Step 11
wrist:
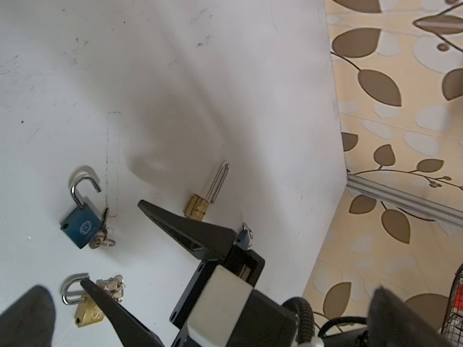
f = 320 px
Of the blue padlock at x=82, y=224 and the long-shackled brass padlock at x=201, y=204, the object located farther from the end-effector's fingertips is the long-shackled brass padlock.
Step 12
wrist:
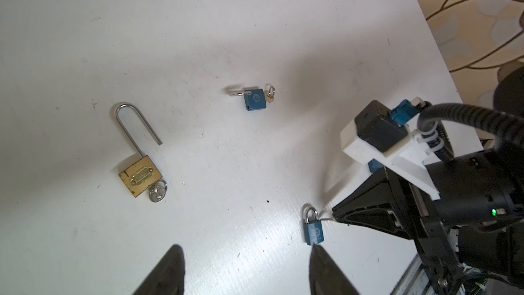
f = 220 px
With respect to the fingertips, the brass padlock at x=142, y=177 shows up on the left side of the frame.
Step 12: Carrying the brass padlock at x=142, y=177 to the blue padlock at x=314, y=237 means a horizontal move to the right in the frame.
